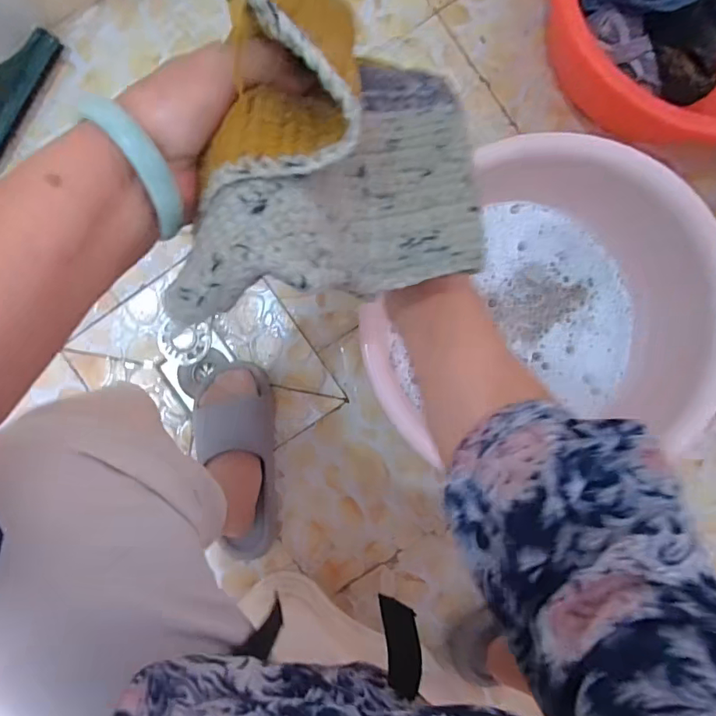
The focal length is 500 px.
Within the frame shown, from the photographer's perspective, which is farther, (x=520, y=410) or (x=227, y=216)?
(x=520, y=410)

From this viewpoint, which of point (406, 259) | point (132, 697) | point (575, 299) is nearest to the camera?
point (132, 697)

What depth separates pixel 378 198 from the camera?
0.309 metres

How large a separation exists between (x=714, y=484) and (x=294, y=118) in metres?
0.748

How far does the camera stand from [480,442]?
1.045 feet

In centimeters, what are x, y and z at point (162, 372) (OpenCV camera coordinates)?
(-28.8, 2.2, 69.8)

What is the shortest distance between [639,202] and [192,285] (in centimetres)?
57.1

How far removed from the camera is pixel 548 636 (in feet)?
0.784

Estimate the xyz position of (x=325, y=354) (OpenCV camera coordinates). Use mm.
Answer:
(-53, -5, 717)

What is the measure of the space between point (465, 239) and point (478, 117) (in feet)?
1.631

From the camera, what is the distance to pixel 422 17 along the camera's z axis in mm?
726

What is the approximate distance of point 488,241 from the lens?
2.243ft

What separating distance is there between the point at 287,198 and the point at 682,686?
0.258m

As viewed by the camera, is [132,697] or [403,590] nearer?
[132,697]

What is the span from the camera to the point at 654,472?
12.30 inches

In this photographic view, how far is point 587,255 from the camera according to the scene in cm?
69.7

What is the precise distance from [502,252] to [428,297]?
1.129 ft

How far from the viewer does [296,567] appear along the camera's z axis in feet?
2.267

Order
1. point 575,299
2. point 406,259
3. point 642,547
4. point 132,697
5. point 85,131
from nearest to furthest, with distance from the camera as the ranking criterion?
point 132,697 → point 85,131 → point 642,547 → point 406,259 → point 575,299

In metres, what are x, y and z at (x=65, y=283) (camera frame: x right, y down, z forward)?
(-0.137, -0.035, 0.218)

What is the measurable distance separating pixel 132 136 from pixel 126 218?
0.125 feet

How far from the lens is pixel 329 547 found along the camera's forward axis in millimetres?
698

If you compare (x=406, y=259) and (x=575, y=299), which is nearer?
(x=406, y=259)
